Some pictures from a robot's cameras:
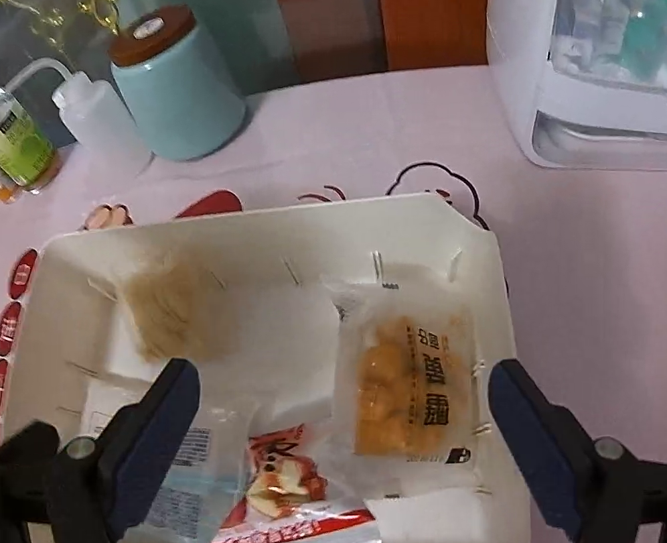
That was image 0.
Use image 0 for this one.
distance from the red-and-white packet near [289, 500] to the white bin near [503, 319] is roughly 13 cm
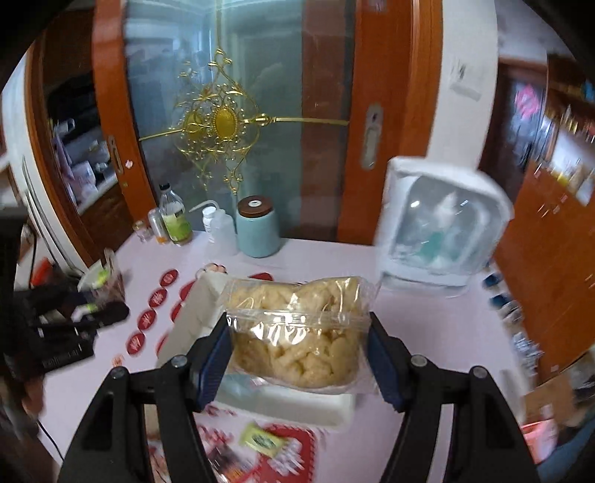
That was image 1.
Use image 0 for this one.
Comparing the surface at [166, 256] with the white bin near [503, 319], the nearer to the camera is the white bin near [503, 319].
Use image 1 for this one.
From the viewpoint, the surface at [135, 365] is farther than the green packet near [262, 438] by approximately 8 cm.
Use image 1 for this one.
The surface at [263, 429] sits 29 cm from the camera.
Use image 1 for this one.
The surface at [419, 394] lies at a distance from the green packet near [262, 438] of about 35 cm.
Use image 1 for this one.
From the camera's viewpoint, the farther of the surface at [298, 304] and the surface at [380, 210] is the surface at [380, 210].
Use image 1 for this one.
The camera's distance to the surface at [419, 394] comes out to 5 cm.
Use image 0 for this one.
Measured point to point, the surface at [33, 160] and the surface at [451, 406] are 52 cm apart.
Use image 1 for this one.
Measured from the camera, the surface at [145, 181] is 58 cm away.
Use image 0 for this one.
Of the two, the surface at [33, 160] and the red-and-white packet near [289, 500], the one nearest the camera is the red-and-white packet near [289, 500].
